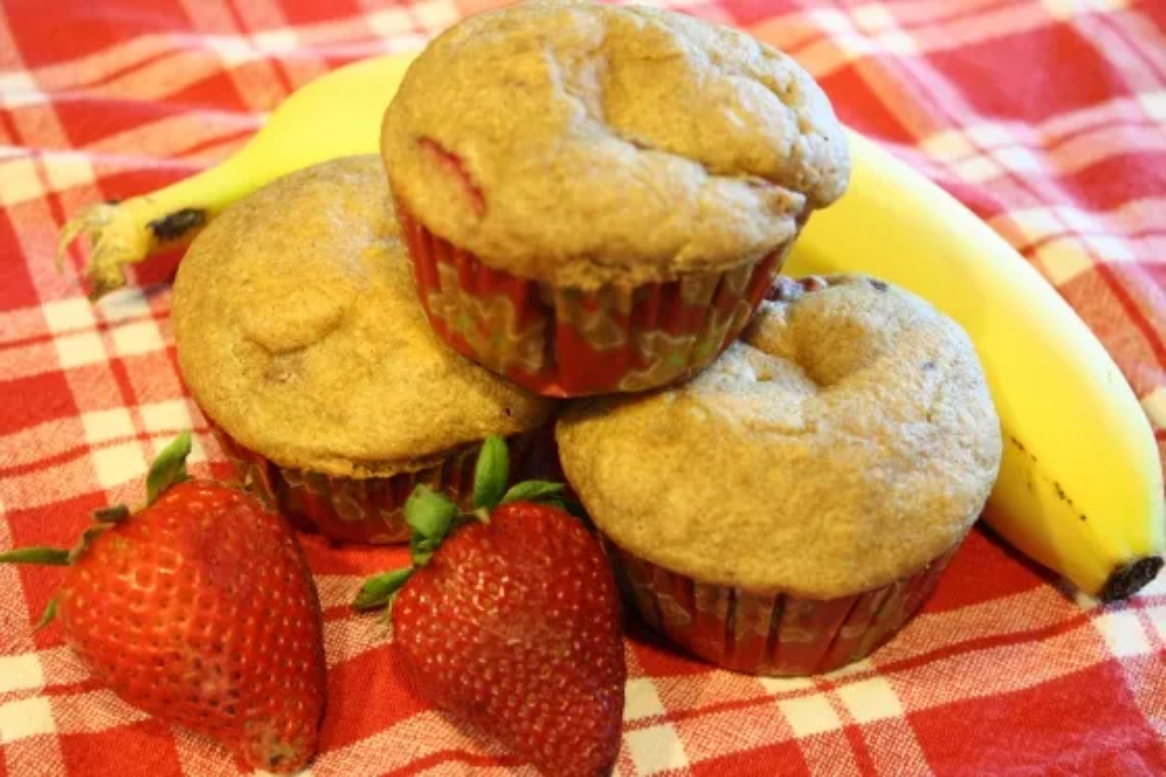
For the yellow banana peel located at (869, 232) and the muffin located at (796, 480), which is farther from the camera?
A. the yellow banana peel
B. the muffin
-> A
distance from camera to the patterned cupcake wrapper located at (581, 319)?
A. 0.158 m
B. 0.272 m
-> B
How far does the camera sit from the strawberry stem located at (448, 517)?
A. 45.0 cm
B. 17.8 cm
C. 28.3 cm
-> C
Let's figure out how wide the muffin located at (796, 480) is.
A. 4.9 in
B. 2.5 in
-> B
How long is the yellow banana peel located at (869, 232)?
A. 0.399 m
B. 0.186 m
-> B
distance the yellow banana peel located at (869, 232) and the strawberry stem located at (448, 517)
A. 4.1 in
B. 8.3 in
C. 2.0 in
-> A
